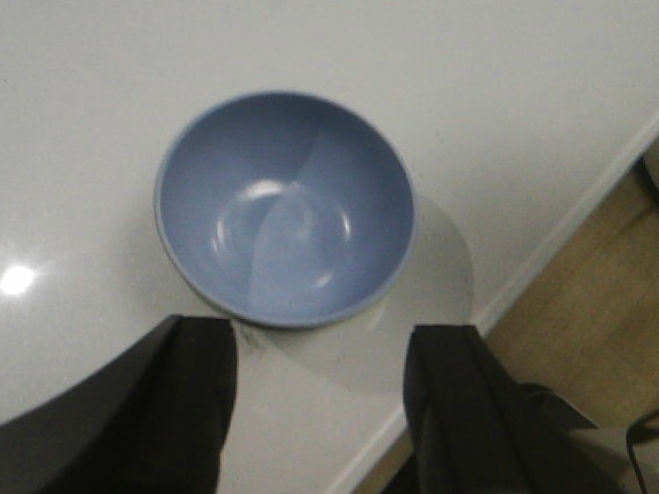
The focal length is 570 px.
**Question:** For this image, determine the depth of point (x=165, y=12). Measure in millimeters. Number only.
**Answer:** 413

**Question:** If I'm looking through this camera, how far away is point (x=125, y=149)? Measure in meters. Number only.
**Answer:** 0.376

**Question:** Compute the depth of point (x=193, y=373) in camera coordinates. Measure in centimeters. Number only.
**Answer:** 9.8

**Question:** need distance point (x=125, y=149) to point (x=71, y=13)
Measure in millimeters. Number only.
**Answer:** 124

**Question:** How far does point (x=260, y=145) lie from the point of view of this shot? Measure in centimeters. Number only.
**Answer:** 33.3

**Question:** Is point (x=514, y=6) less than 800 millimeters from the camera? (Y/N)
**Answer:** Y

